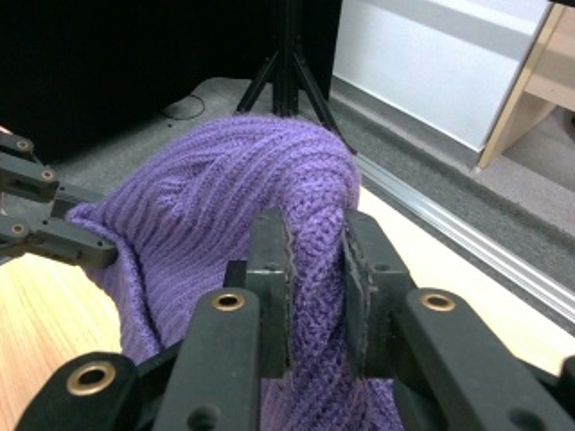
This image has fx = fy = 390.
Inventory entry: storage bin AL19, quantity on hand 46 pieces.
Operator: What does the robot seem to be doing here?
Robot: It seems to be handling a piece of purple knitwear with its grippers.
Operator: how far away is the knit located at (x=315, y=270) from the camera in this shot
Answer in a sentence.
Robot: The camera sees the knit located at (x=315, y=270) at a depth of 0.09 meters.
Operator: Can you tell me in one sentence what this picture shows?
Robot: Dark robot grippers are holding a purple knitted item above a light wooden table.
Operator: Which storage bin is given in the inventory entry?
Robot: Bin AL19
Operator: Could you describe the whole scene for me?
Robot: A purple ribbed knit item is held between the dark jaws of a gripper in the foreground, with another dark gripper touching it on the left. Below it is a light wood-grain tabletop with a metal rail along its far side. Behind are a grey carpeted floor, the legs of a black stand, a dark area on the left and a pale panel on the right.
